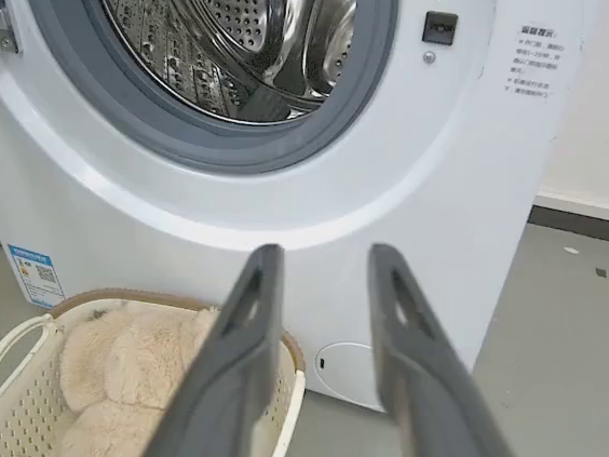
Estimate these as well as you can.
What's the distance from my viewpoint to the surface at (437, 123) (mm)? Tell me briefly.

The camera is separated from the surface at (437, 123) by 421 mm.

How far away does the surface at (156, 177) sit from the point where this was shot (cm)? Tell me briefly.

The z-distance from the camera to the surface at (156, 177) is 55.7 cm.

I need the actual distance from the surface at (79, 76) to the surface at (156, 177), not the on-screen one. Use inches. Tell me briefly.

The distance separating the surface at (79, 76) and the surface at (156, 177) is roughly 4.8 in.

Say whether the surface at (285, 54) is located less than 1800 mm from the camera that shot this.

yes

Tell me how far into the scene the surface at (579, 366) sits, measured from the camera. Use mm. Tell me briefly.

Looking through the camera, the surface at (579, 366) is about 742 mm away.

